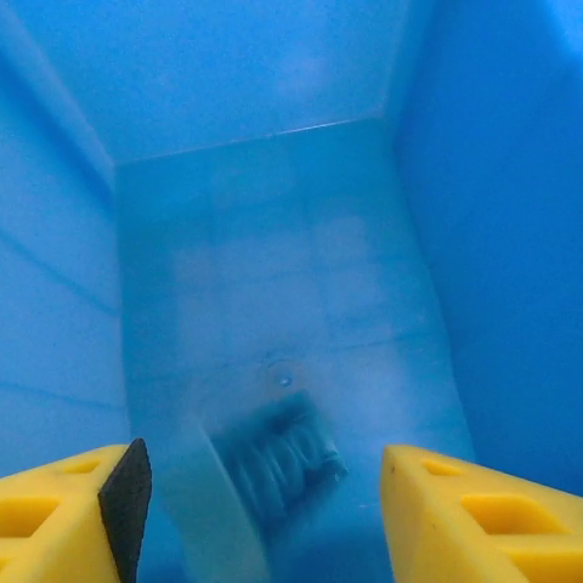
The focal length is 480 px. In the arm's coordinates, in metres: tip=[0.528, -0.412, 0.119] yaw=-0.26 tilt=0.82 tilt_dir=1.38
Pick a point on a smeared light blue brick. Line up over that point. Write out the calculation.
Smeared light blue brick: pixel (278, 459)
Spot straight below the gripper: (280, 474)
Offset right in the image ≈ 0.000 m
Offset up in the image ≈ 0.005 m
Image right, in the arm's axes = (cos(yaw), sin(yaw)) = (cos(-0.26), sin(-0.26)) = (0.966, -0.257)
Image up, in the arm's axes = (-sin(yaw), cos(yaw)) = (0.257, 0.966)
Move = offset right × image right + offset up × image up = 0.000 × (0.966, -0.257) + 0.005 × (0.257, 0.966) = (0.001, 0.005) m
Target = tip + move = (0.528, -0.412) + (0.001, 0.005) = (0.529, -0.407) m
Length of the move = √(0.001² + 0.005²) = 0.005 m
Lined up already (within 0.02 m)? 0.005 < 0.02, so yes
